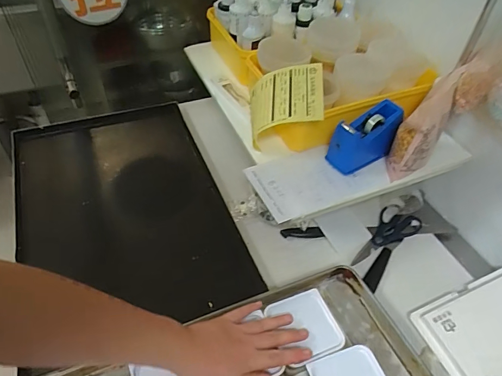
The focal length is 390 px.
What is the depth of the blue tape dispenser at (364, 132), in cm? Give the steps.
Endpoints: (325, 158), (403, 118)
Physical size: about 15.9 cm
Size in the image = sqrt((403 - 325)^2 + (158 - 118)^2) = 88 px
Distance from the camera = focal length * physical size / size in the image = 390 * 15.9 / 88 = 70.5 cm
